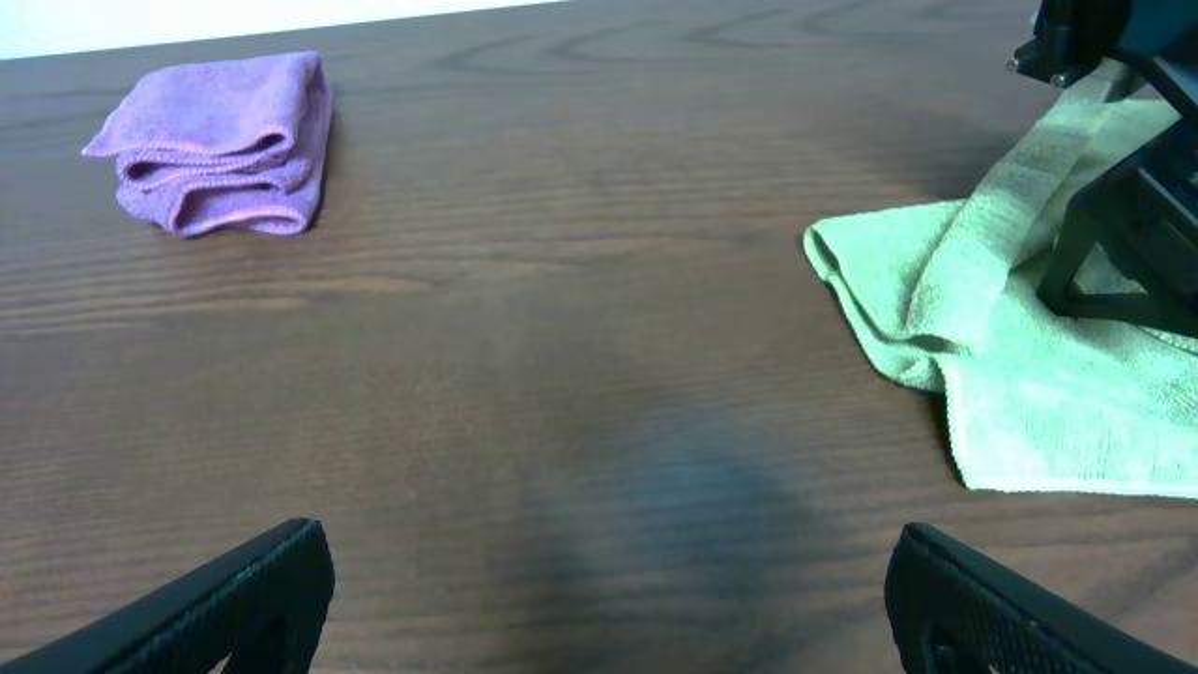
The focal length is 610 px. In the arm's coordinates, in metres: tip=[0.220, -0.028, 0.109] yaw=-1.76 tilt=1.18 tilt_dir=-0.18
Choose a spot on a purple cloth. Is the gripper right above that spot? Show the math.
Purple cloth: pixel (214, 133)
Going straight down, the gripper lands: below the picture
Error right in the picture ≈ -0.218 m
Error up in the picture ≈ 0.267 m
Picture right, in the arm's axes = (cos(yaw), sin(yaw)) = (cos(-1.76), sin(-1.76)) = (-0.188, -0.982)
Picture up, in the arm's axes = (-sin(yaw), cos(yaw)) = (0.982, -0.188)
Move = error right * picture right + error up * picture up = -0.218 * (-0.188, -0.982) + 0.267 * (0.982, -0.188) = (0.303, 0.164) m
Target = tip + move = (0.220, -0.028) + (0.303, 0.164) = (0.523, 0.136) m
Length of the move = sqrt(0.303^2 + 0.164^2) = 0.345 m
Lined up (within 0.02 m)? 0.345 >= 0.02, so no
